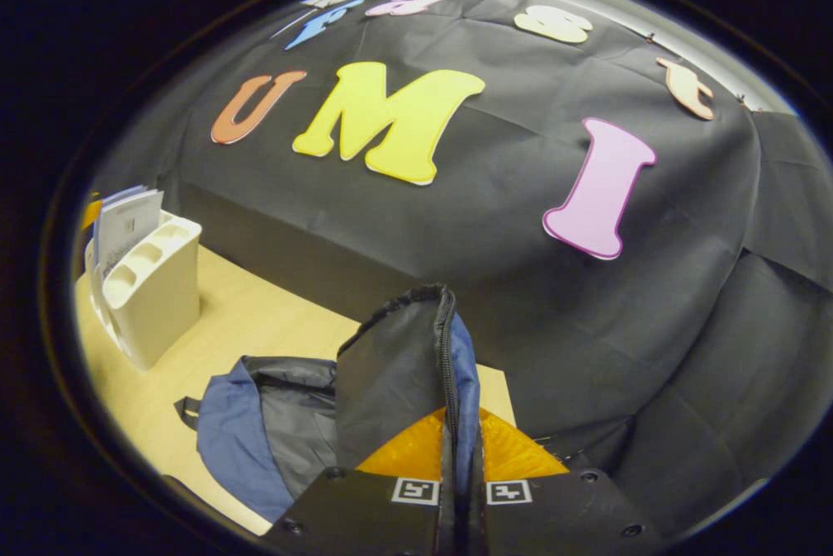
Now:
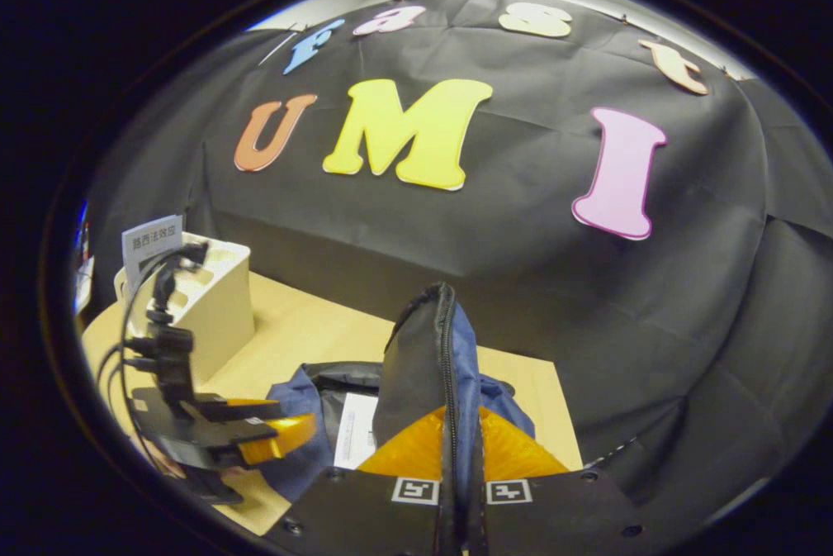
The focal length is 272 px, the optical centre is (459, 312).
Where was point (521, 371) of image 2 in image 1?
hidden
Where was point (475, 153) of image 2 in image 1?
[453, 149]
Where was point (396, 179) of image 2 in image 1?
[364, 167]
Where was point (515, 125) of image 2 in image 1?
[501, 125]
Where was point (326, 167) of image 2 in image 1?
[296, 146]
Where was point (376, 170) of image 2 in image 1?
[344, 155]
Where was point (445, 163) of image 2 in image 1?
[418, 155]
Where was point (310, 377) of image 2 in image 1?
[249, 372]
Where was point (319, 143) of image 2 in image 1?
[295, 121]
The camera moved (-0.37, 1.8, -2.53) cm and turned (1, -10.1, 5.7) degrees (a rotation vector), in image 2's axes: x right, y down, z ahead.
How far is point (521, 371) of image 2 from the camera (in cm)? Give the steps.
Match in image 1: hidden, so can't triangulate
Depth ≈ 56.9 cm
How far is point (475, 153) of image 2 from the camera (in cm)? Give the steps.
Match in image 1: (453, 149)
Lens distortion: too large to triangulate
Depth ≈ 43.4 cm
